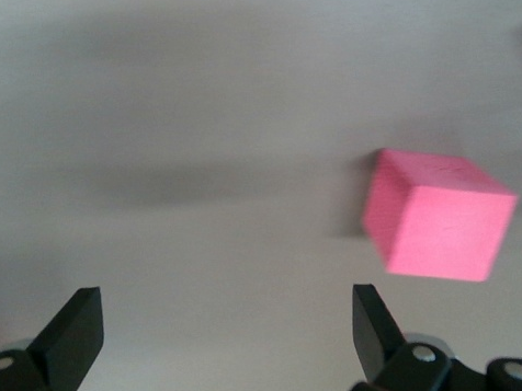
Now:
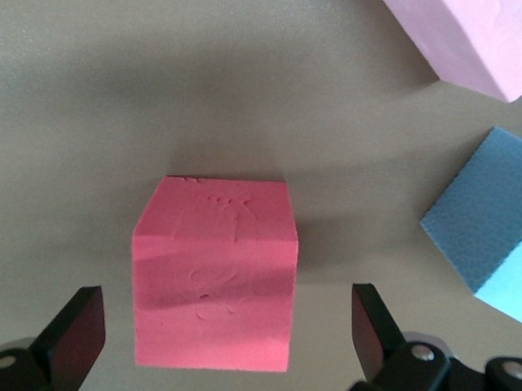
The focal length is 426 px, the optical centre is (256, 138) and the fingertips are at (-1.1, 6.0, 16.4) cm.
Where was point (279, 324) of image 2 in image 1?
[487, 249]
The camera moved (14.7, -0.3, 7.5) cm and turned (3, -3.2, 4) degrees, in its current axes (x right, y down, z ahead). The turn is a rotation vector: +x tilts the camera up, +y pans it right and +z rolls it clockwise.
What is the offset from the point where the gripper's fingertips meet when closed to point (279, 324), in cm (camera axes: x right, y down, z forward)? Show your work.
Same point in image 1: (487, 249)
Lens distortion: small
Corrected for the turn = (487, 249) rotated by (-3, 3.2, -4) degrees = (531, 259)
Shift in x = 531 - 279 = 252 px
Pixels from centre = 531 - 256 = 275 px
Depth = (focal length * move right - pixels from centre * move ahead) / shift = (426 * 14.7 - 275 * 7.5) / 252 = (6262.2 - 2062.5) / 252 = 4199.7 / 252 = 16.7 cm
Right of the camera = (x - centre x) * depth / focal length = (279 - 256) * 16.7 / 426 = 0.9 cm
Down from the camera = (y - centre y) * depth / focal length = (324 - 138) * 16.7 / 426 = 7.3 cm
Offset = (right, down, depth) - fingertips = (0.9, 7.3, 16.7) - (-1.1, 6.0, 16.4) = (2.0, 1.3, 0.3) cm
If I closed now, would that point be between the fingertips? maybe
